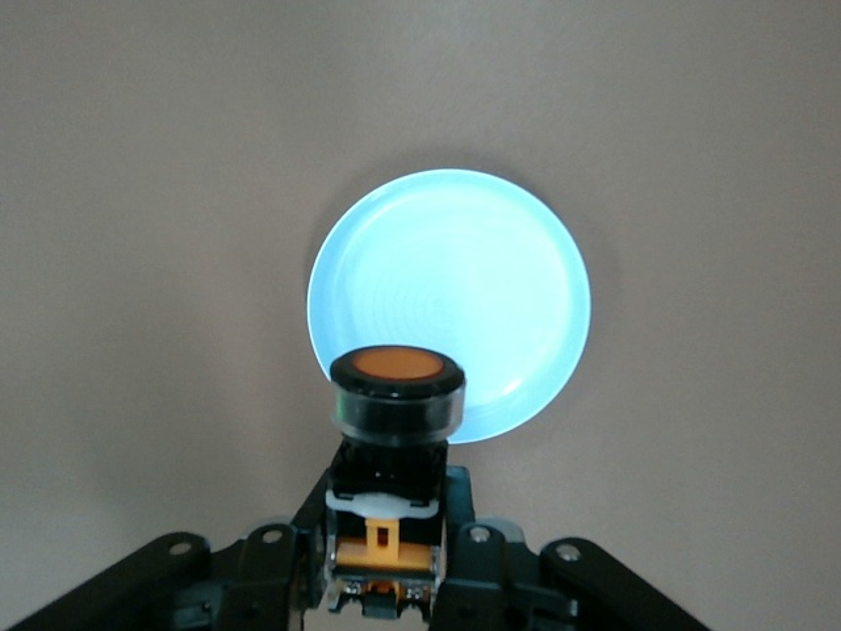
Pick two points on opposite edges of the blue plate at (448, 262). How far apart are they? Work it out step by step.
True span ≈ 18.4 cm
Edge pixels: (331, 230), (576, 364)
Apparent span = √((576 − 331)² + (364 − 230)²) = 279 px
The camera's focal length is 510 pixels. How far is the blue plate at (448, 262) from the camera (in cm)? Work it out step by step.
Distance from the camera = focal length × true span ÷ apparent span = 510 × 18.4 ÷ 279 = 33.6 cm
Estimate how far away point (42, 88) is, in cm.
31.8
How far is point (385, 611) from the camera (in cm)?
13.1
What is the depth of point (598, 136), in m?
0.325
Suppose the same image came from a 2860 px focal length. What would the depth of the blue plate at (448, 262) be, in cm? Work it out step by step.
Distance from the camera = focal length × true span ÷ apparent span = 2860 × 18.4 ÷ 279 = 188.6 cm
